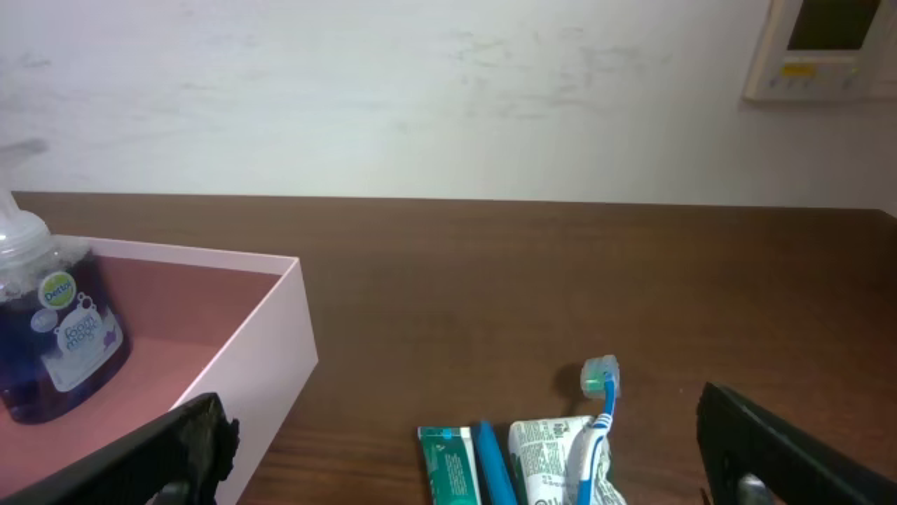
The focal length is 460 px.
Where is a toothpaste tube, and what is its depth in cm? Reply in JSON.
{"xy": [446, 442], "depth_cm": 27.5}
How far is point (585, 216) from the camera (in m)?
0.587
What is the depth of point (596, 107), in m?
0.563
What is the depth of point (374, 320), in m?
0.396
